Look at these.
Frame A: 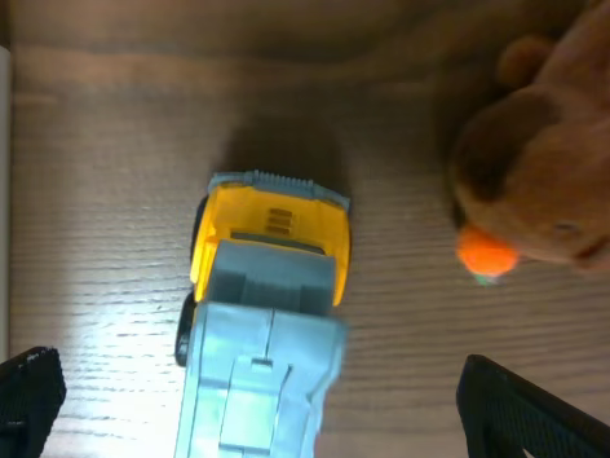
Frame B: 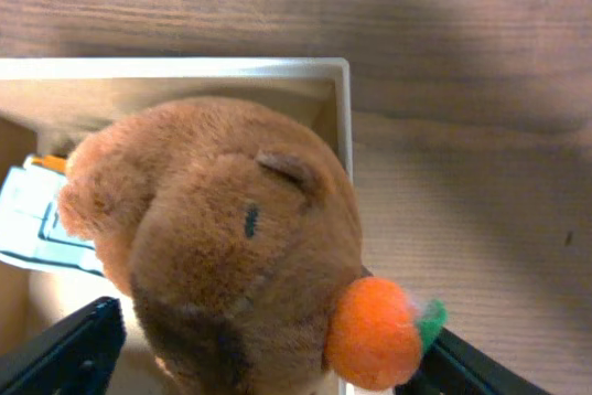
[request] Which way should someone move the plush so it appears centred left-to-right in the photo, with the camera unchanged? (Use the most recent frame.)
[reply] right
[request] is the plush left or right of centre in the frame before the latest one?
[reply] right
